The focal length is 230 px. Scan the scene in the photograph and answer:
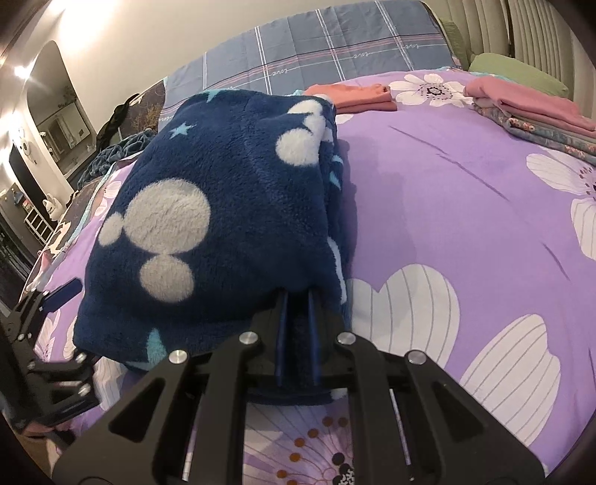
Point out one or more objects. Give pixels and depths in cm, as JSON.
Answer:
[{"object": "blue plaid quilt", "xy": [328, 45], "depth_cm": 75.1}, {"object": "fleece", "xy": [209, 209], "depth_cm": 11.2}, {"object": "folded salmon garment", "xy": [354, 98], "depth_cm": 33.0}, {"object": "purple flowered bedspread", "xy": [447, 194], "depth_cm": 14.8}]

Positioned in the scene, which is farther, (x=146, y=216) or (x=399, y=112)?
(x=399, y=112)

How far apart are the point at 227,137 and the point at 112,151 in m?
1.340

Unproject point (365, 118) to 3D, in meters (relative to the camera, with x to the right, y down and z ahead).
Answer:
(0.097, -0.172, 0.291)

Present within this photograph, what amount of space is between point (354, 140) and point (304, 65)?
2.683 feet

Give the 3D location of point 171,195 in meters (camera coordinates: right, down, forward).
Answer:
(-0.076, -0.025, 0.120)

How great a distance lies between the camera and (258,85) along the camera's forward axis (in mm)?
823

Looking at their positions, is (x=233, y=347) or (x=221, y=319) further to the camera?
(x=221, y=319)

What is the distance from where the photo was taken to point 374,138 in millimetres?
239

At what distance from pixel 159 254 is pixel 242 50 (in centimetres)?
115.5

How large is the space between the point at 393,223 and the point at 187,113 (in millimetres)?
208

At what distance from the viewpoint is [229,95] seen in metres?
0.190

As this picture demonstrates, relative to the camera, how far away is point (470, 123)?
215 mm

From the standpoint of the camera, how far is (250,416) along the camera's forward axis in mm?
102

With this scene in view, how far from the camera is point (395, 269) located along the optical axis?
0.425 feet

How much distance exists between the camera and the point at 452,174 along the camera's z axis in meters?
0.158

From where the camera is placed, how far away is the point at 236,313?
10.4 cm
